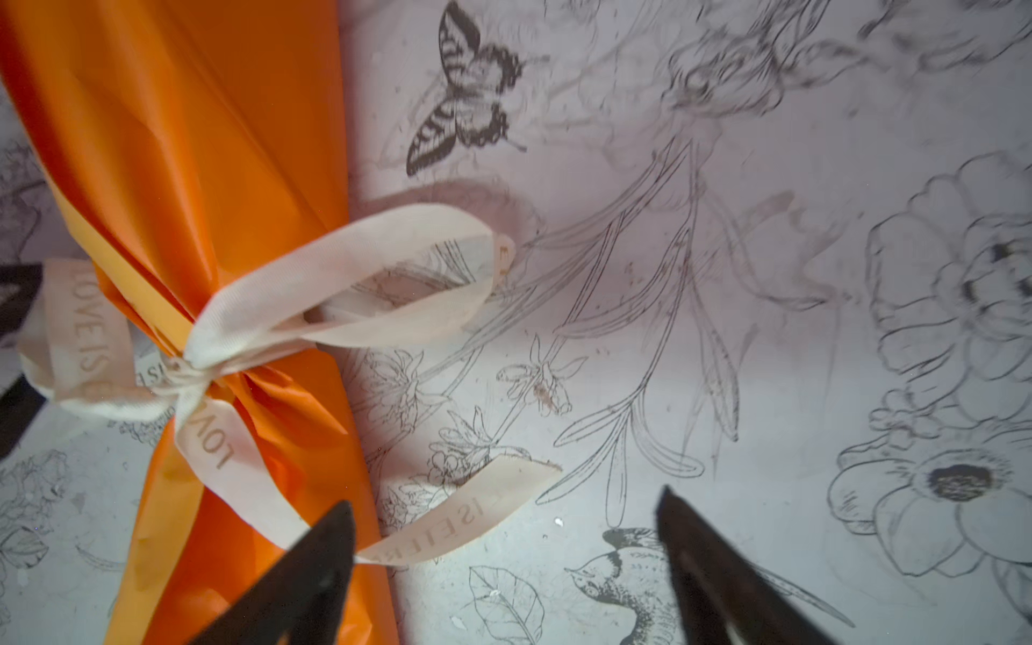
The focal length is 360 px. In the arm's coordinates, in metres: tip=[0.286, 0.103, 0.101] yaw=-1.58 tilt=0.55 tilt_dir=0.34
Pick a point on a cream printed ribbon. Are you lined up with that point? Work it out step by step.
Cream printed ribbon: pixel (252, 328)
Going straight down, the gripper lands at: (540, 428)
Error right in the picture ≈ -0.115 m
Error up in the picture ≈ 0.048 m
Picture right, in the arm's axes = (cos(yaw), sin(yaw)) = (cos(-1.58), sin(-1.58)) = (-0.009, -1.000)
Picture up, in the arm's axes = (-sin(yaw), cos(yaw)) = (1.000, -0.009)
Move = error right × picture right + error up × picture up = -0.115 × (-0.009, -1.000) + 0.048 × (1.000, -0.009) = (0.049, 0.115) m
Target = tip + move = (0.286, 0.103) + (0.049, 0.115) = (0.335, 0.218) m
Length of the move = √(0.049² + 0.115²) = 0.125 m
Lined up (within 0.02 m)? 0.125 ≥ 0.02, so no
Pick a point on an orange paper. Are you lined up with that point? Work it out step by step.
Orange paper: pixel (180, 104)
Going straight down, the gripper lands at: (540, 428)
Error right in the picture ≈ -0.125 m
Error up in the picture ≈ 0.126 m
Picture right, in the arm's axes = (cos(yaw), sin(yaw)) = (cos(-1.58), sin(-1.58)) = (-0.009, -1.000)
Picture up, in the arm's axes = (-sin(yaw), cos(yaw)) = (1.000, -0.009)
Move = error right × picture right + error up × picture up = -0.125 × (-0.009, -1.000) + 0.126 × (1.000, -0.009) = (0.127, 0.124) m
Target = tip + move = (0.286, 0.103) + (0.127, 0.124) = (0.413, 0.227) m
Length of the move = √(0.127² + 0.124²) = 0.177 m
Lined up (within 0.02 m)? 0.177 ≥ 0.02, so no
